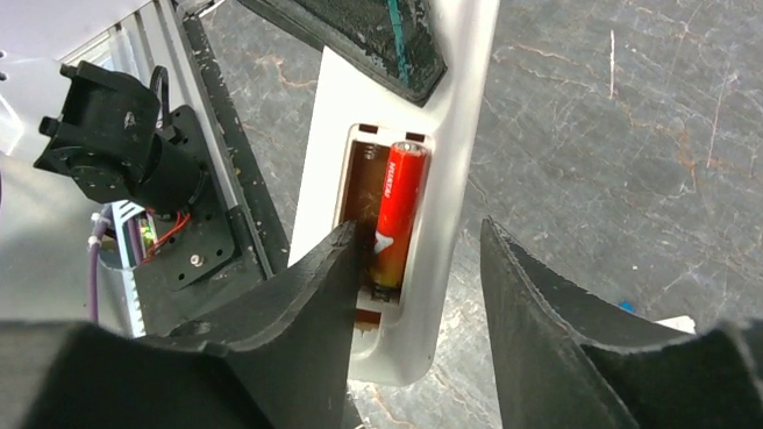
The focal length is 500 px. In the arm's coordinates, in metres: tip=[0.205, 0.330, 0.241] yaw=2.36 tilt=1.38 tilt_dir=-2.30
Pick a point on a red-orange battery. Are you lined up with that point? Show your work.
Red-orange battery: at (406, 156)
Spot straight below the gripper: (418, 232)
Gap right in the picture ≈ 0.001 m
Gap up in the picture ≈ 0.014 m
Picture right, in the arm's axes = (cos(yaw), sin(yaw)) = (cos(2.36), sin(2.36)) = (-0.710, 0.704)
Picture up, in the arm's axes = (-sin(yaw), cos(yaw)) = (-0.704, -0.710)
Move = gap right × picture right + gap up × picture up = 0.001 × (-0.710, 0.704) + 0.014 × (-0.704, -0.710) = (-0.011, -0.009) m
Goal = tip + move = (0.205, 0.330) + (-0.011, -0.009) = (0.194, 0.321) m
Distance to move = √((-0.011)² + (-0.009)²) = 0.014 m
Lined up (within 0.02 m)? 0.014 < 0.02, so yes
